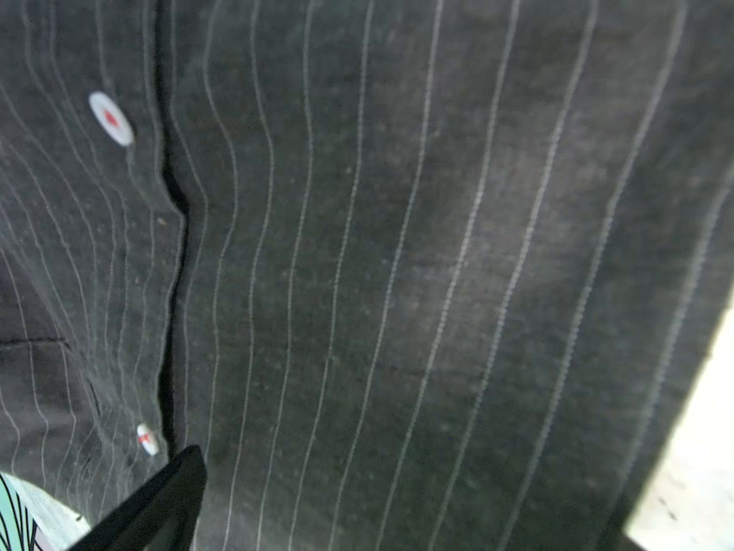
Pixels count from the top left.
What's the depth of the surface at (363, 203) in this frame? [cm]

6.5 centimeters

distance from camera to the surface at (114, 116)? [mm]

73 millimeters

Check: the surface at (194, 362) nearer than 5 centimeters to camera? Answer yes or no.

no

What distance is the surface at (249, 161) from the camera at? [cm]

7.0 centimeters

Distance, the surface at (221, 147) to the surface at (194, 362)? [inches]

2.7 inches

